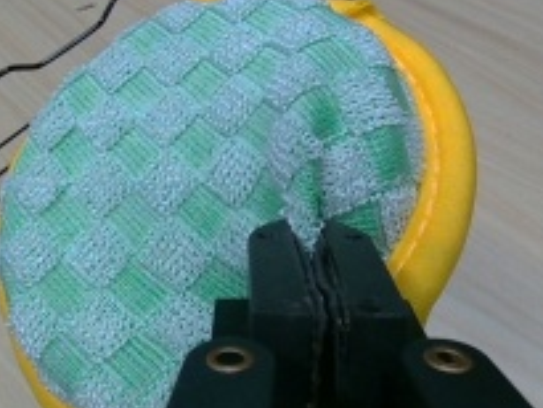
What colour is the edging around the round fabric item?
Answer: Yellow
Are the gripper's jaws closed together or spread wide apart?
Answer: The jaws are closed together, or very nearly so.
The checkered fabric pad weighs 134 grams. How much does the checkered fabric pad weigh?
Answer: The checkered fabric pad weighs 134 grams.
Is the point at (483, 200) nearer to the camera than the pot holder at pixel (210, 221), or the other way round?
Answer: pot holder at pixel (210, 221)
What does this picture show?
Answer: A dark gripper is pinching a round, checkered green and pale grey-blue fabric pad with a yellow border, above a light wood-grain surface.
Find the distance between the point at (213, 200) and the camera. Give it in m. Roughly is fine.
Answer: 0.12
